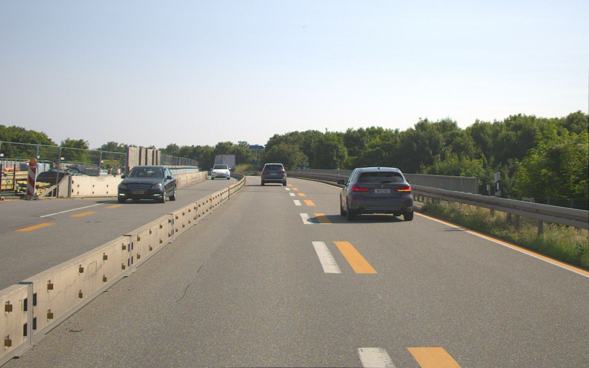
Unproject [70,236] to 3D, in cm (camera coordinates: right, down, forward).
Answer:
(-459, 115, 2168)

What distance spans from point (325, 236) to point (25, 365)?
47.6 ft

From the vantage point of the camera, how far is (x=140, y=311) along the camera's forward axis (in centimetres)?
1091

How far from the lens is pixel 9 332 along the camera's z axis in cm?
776

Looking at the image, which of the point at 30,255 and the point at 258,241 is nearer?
the point at 30,255

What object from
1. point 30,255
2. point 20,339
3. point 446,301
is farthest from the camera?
point 30,255

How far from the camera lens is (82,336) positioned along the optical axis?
940 cm

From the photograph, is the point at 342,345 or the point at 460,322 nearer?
the point at 342,345

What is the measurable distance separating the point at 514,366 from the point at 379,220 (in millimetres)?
20474

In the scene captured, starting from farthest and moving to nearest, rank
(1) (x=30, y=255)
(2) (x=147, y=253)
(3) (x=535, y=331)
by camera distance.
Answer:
(1) (x=30, y=255) → (2) (x=147, y=253) → (3) (x=535, y=331)

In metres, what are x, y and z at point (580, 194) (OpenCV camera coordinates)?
(9.76, 0.48, 35.55)

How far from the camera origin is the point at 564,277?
1453 cm

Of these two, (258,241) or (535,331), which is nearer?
(535,331)

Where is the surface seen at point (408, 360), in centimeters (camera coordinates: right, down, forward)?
(91, 142, 831)

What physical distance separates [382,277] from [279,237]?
735 cm

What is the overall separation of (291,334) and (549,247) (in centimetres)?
1018

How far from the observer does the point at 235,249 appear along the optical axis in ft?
61.5

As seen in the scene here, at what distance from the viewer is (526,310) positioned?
1124 cm

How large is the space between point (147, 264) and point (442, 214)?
17.2 metres

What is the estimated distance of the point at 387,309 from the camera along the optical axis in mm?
11323

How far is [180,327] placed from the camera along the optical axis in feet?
32.6

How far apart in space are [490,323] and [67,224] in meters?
16.9

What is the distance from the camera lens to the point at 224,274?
48.3 ft
